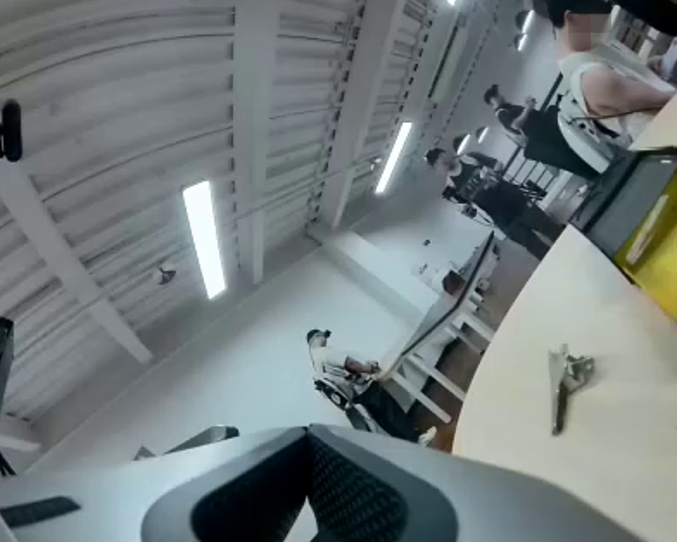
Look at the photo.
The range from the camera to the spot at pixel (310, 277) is 3884 mm.
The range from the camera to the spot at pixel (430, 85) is 3929 mm.
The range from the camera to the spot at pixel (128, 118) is 1247 mm.
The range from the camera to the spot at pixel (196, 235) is 1625 mm.
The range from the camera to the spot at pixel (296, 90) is 2232 mm.
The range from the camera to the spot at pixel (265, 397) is 2693 mm.
